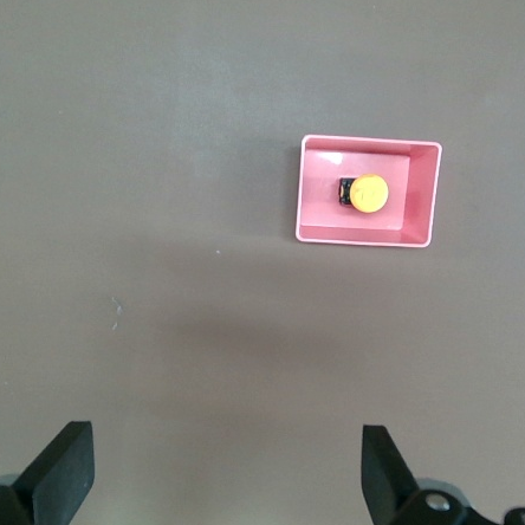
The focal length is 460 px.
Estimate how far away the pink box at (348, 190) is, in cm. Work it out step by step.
True size ≈ 15.0 cm
Edges: (300, 187), (434, 196)
Size in the image = sqrt((434 - 300)^2 + (196 - 187)^2) = 134 px
Distance = focal length * true size / size in the image = 460 * 15.0 / 134 = 51.5 cm
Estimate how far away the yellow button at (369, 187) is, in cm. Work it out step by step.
True size ≈ 3.8 cm
Edges: (369, 174), (369, 212)
Size in the image = 212 - 174 = 38 px
Distance = focal length * true size / size in the image = 460 * 3.8 / 38 = 46.0 cm
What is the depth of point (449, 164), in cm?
53.9
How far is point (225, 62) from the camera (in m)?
0.510
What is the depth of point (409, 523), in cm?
9.9
